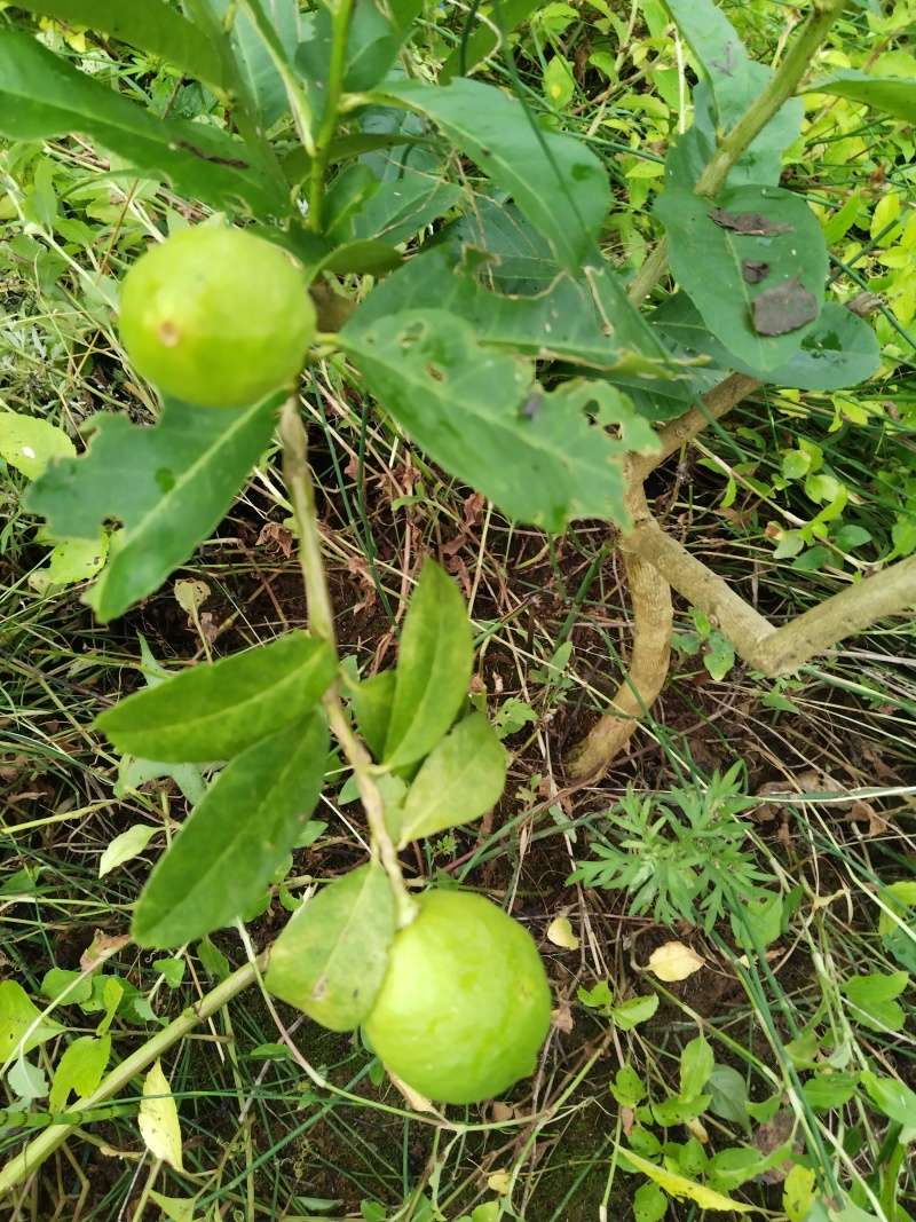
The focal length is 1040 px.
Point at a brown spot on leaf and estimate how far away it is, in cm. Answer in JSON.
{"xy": [748, 222], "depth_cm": 35.1}
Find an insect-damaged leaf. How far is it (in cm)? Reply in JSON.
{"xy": [336, 949], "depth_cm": 28.5}
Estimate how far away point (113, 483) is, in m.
0.263
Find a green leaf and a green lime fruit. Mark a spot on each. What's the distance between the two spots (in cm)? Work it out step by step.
Green leaf: pixel (512, 316), depth ≈ 29.4 cm
Green lime fruit: pixel (462, 1001), depth ≈ 27.0 cm
Gap across the image ≈ 18.5 cm
Depth gap = 29.4 - 27.0 = 2.4 cm
Straight-line distance = sqrt(gap across the image^2 + depth gap^2) = sqrt(18.5^2 + 2.4^2) = 18.7 cm
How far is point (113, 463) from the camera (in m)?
0.264
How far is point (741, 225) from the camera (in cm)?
35.1
